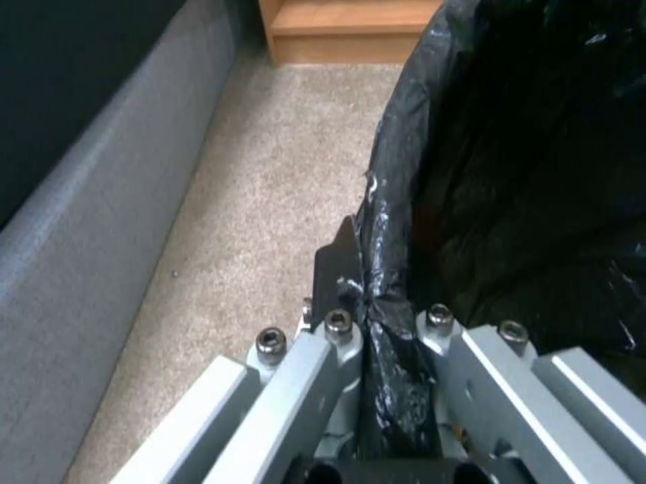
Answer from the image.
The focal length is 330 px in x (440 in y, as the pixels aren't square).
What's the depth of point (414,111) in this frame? 5.3 inches
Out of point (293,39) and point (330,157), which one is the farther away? point (293,39)
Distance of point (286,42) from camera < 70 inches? yes
